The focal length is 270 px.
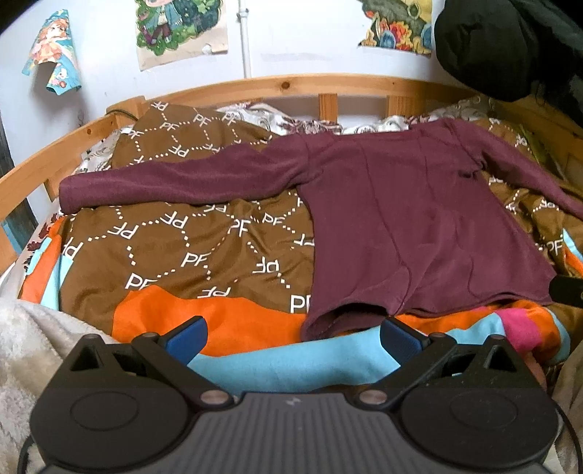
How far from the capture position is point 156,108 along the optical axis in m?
0.44

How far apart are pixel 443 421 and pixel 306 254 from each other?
29.2 cm

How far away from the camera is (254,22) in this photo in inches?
19.84

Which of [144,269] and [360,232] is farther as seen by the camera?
[360,232]

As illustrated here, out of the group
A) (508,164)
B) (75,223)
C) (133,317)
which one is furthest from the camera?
(508,164)

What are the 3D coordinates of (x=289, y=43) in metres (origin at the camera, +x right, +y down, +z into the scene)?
(-0.015, -0.544, 0.552)

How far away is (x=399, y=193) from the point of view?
41.7 centimetres

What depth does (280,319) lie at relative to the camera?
0.855ft

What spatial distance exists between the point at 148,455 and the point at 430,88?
0.83m

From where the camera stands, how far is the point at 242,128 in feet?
1.73

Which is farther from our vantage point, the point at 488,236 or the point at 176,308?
the point at 488,236

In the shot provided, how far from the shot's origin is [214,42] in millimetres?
526

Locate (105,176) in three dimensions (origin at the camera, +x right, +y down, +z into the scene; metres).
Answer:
(-0.274, -0.109, 0.306)

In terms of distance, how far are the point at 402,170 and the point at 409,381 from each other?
455 mm

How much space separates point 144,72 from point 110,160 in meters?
0.42

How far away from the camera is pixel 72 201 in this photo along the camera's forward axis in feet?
0.85

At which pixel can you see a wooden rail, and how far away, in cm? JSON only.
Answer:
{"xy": [291, 83], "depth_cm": 57.1}

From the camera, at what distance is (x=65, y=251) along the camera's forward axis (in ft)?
0.71
